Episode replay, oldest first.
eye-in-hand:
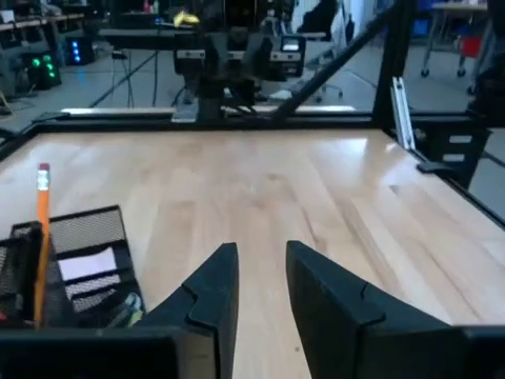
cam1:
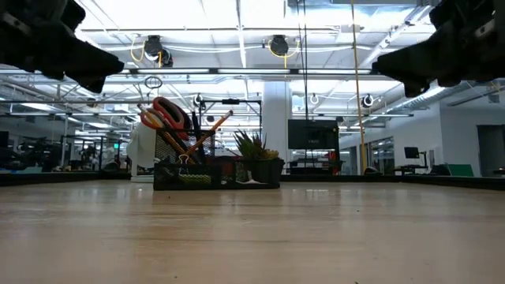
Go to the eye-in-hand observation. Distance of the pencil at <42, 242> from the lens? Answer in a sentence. Seen from the camera, the pencil at <42, 242> lies at a depth of 0.226 m.
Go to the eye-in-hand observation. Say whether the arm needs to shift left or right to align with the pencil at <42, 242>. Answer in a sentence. For alignment with the pencil at <42, 242>, the direction of travel is left.
